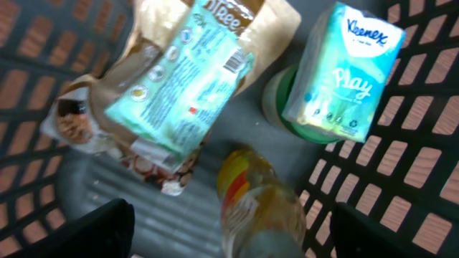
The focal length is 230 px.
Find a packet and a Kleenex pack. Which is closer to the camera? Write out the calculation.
Packet: pixel (168, 108), depth: about 18.1 cm
Kleenex pack: pixel (354, 42), depth: about 13.6 cm
Comparison: 13.6 < 18.1
Answer: Kleenex pack
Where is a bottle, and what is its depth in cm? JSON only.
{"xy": [263, 219], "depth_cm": 11.7}
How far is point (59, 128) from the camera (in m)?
0.188
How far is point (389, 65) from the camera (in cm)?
13.9
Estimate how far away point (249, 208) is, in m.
0.128
